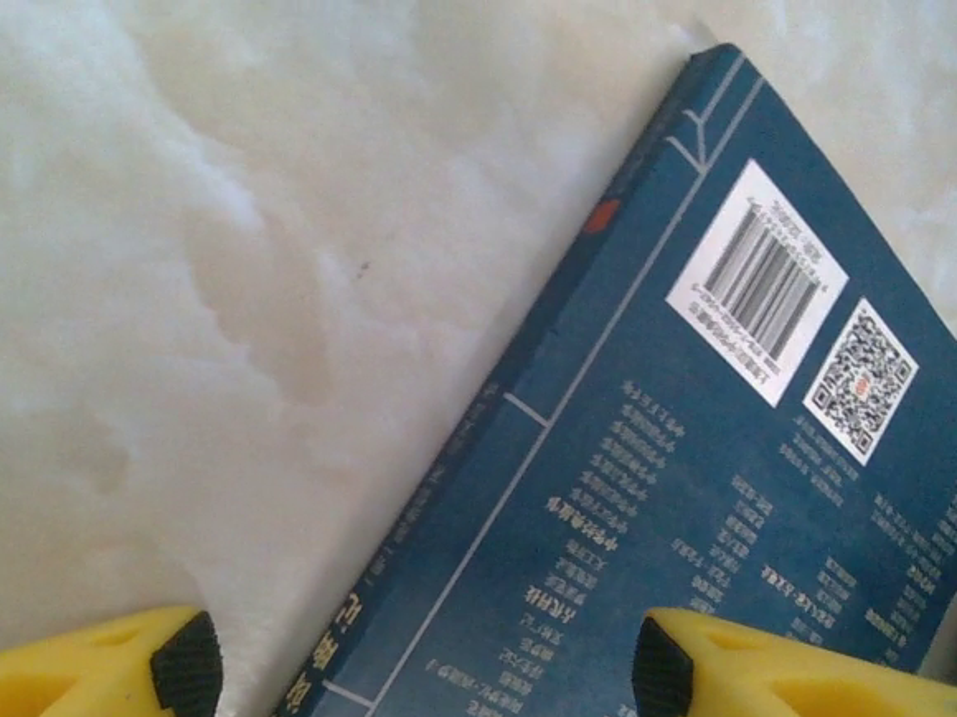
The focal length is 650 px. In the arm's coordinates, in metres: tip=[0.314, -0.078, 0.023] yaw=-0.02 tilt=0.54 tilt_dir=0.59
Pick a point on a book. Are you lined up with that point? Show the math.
Book: at (710, 427)
Going straight down, the gripper lands at: (414, 628)
Offset right in the image ≈ 0.055 m
Offset up in the image ≈ 0.027 m
Image right, in the arm's axes = (cos(yaw), sin(yaw)) = (cos(-0.02), sin(-0.02)) = (1.000, -0.020)
Image up, in the arm's axes = (-sin(yaw), cos(yaw)) = (0.020, 1.000)
Move = offset right × image right + offset up × image up = 0.055 × (1.000, -0.020) + 0.027 × (0.020, 1.000) = (0.056, 0.026) m
Target = tip + move = (0.314, -0.078) + (0.056, 0.026) = (0.370, -0.052) m
Distance to move = √(0.056² + 0.026²) = 0.062 m
Lined up (within 0.02 m)? 0.062 ≥ 0.02, so no
